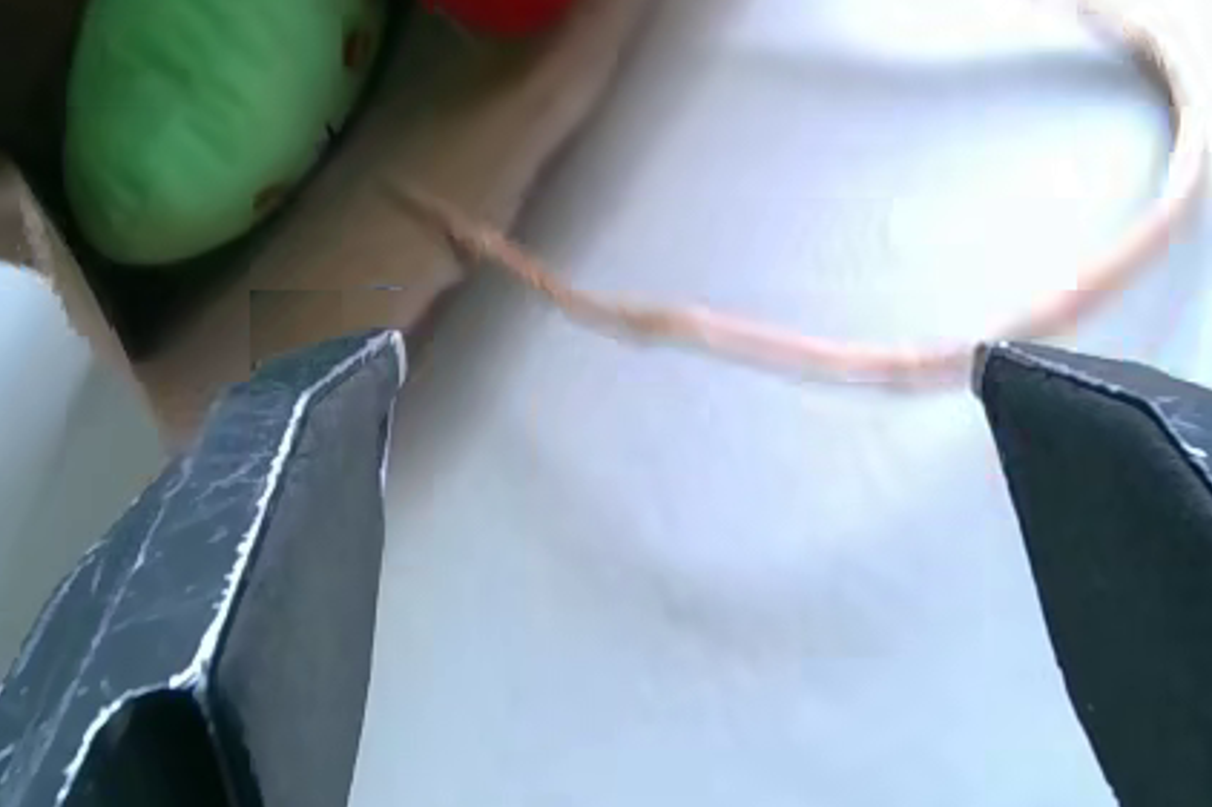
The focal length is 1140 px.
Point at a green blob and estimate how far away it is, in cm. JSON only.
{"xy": [231, 30], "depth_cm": 21.1}
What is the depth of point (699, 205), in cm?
19.4
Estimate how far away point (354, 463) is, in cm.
8.3
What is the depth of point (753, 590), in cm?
15.9
